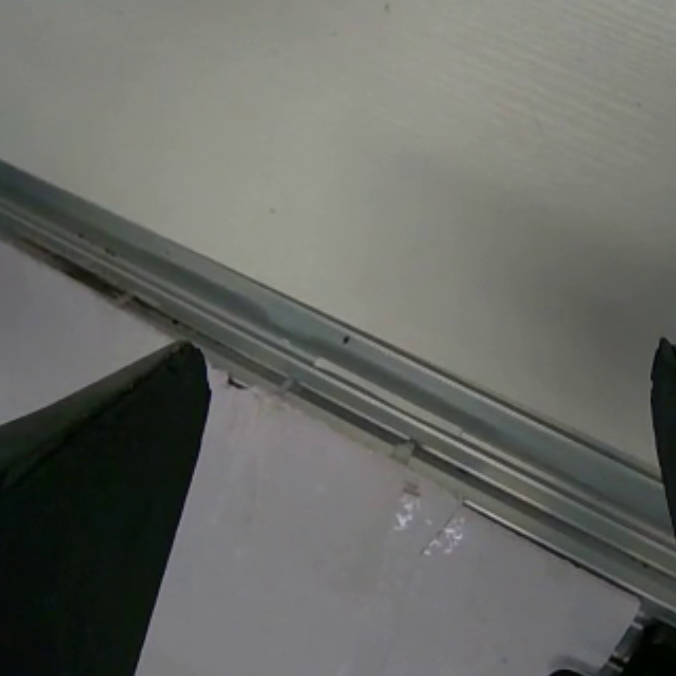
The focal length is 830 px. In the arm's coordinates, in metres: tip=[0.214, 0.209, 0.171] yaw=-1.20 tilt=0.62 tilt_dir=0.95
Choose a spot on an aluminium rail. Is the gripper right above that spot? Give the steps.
Aluminium rail: at (315, 362)
Spot straight below the gripper: (615, 156)
Offset right in the picture: about -0.136 m
Offset up in the picture: about -0.116 m
Picture right, in the arm's axes = (cos(yaw), sin(yaw)) = (cos(-1.20), sin(-1.20)) = (0.362, -0.932)
Picture up, in the arm's axes = (-sin(yaw), cos(yaw)) = (0.932, 0.362)
Move = offset right * picture right + offset up * picture up = -0.136 * (0.362, -0.932) + (-0.116) * (0.932, 0.362) = (-0.157, 0.085) m
Target = tip + move = (0.214, 0.209) + (-0.157, 0.085) = (0.057, 0.294) m
Length of the move = sqrt((-0.157)^2 + 0.085^2) = 0.179 m
Lined up (within 0.02 m)? 0.179 >= 0.02, so no
